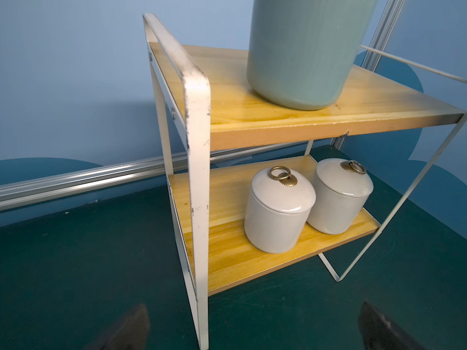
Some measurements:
**How far does the white canister near <283, 194> extend at its longest?
(A) 4 centimeters (B) 2 centimeters (C) 21 centimeters (D) 10 centimeters**
(D)

**Between the grey-blue tea canister near <310, 14> and the white canister near <283, 194>, which is further from where the shot was taken?
(A) the grey-blue tea canister (B) the white canister**
(B)

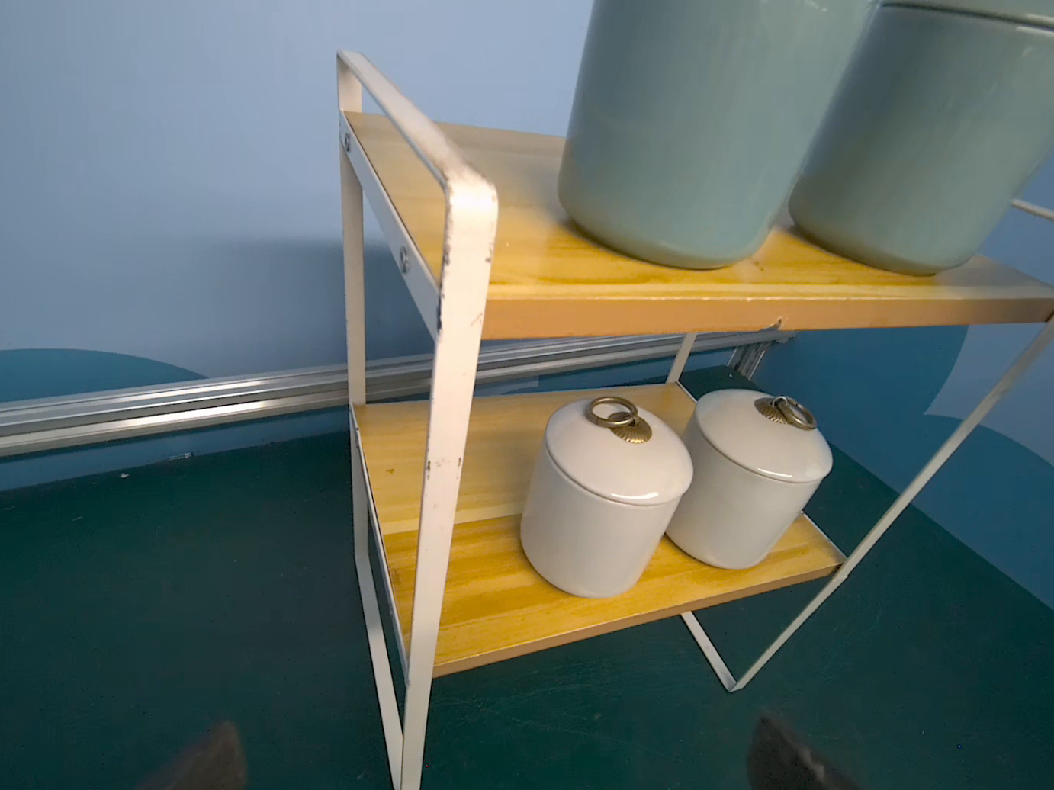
**Between the grey-blue tea canister near <724, 23> and the white canister near <612, 474>, which is further from where the shot was taken?
(A) the white canister (B) the grey-blue tea canister**
(A)

